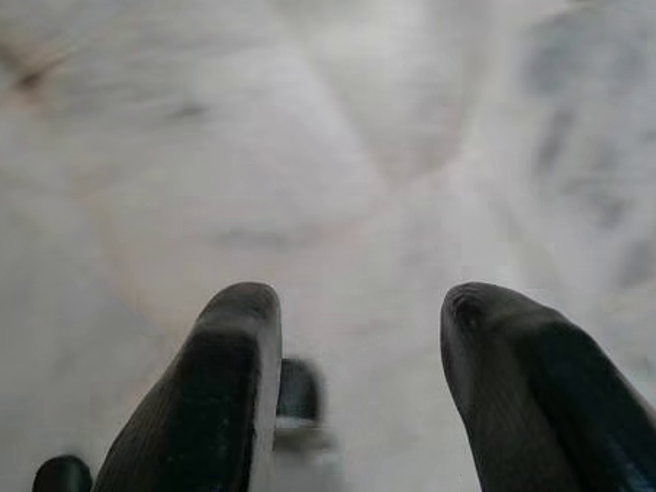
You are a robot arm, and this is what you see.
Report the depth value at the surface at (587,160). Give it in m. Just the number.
0.707
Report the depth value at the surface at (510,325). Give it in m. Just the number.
0.079
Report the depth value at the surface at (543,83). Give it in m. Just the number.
0.738
